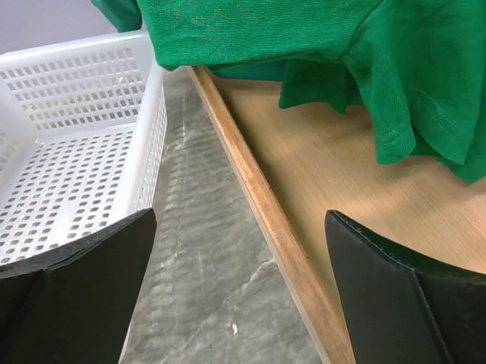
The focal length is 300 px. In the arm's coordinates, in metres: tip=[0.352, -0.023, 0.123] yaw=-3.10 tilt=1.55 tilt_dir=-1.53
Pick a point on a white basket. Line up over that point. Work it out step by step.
White basket: at (83, 119)
Where the gripper would land: (268, 293)
Offset right in the picture ≈ -0.227 m
Offset up in the picture ≈ 0.221 m
Picture right, in the arm's axes = (cos(yaw), sin(yaw)) = (cos(-3.10), sin(-3.10)) = (-0.999, -0.042)
Picture up, in the arm's axes = (-sin(yaw), cos(yaw)) = (0.042, -0.999)
Move = offset right × picture right + offset up × picture up = -0.227 × (-0.999, -0.042) + 0.221 × (0.042, -0.999) = (0.236, -0.211) m
New position = tip + move = (0.352, -0.023) + (0.236, -0.211) = (0.588, -0.234) m
Length of the move = √(0.236² + (-0.211)²) = 0.317 m
Lined up before moving (within 0.02 m)? 0.317 ≥ 0.02, so no
